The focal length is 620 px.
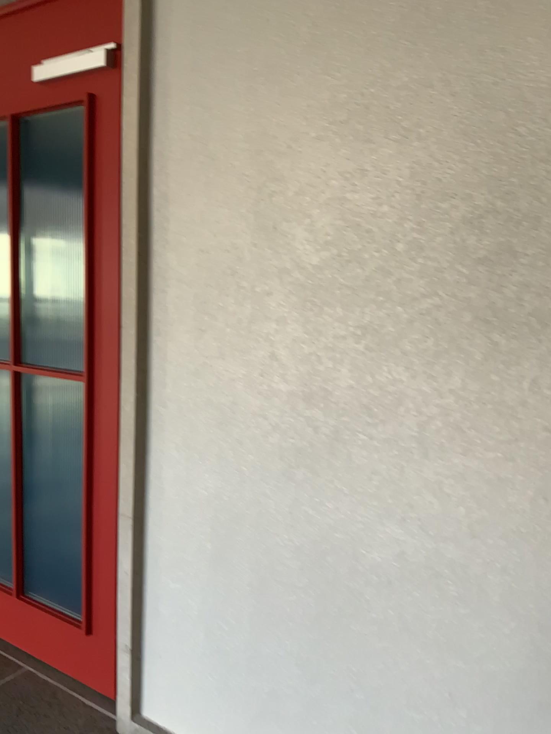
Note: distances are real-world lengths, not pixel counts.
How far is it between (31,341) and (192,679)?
1296 mm

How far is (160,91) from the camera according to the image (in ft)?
5.61

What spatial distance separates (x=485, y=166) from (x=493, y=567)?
0.84 m

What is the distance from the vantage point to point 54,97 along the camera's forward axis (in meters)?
2.01

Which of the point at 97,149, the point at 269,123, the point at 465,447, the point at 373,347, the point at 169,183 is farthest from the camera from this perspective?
the point at 97,149

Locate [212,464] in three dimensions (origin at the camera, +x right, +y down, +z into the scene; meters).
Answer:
(-0.18, 0.28, 1.73)

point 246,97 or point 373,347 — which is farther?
point 246,97

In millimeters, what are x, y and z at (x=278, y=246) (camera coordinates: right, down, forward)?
(4, -298, 1551)

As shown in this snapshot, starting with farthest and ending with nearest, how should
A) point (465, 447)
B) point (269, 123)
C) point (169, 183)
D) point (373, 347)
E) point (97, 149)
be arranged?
point (97, 149), point (169, 183), point (269, 123), point (373, 347), point (465, 447)

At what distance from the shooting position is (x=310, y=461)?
155 centimetres

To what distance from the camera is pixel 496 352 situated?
4.21ft

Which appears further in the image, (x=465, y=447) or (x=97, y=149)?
(x=97, y=149)

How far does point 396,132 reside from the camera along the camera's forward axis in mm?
1359

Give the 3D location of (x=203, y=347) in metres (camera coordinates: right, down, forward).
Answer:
(-0.20, -0.05, 1.71)

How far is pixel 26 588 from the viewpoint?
101 inches

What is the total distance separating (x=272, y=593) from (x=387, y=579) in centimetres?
35

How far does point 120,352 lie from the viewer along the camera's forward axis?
6.36 ft

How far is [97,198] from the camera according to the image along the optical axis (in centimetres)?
194

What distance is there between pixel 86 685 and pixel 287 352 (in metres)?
1.48

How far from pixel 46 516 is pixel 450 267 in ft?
6.28

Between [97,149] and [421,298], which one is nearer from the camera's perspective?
[421,298]

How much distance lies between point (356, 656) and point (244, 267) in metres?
1.02

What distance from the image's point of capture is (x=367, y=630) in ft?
4.90
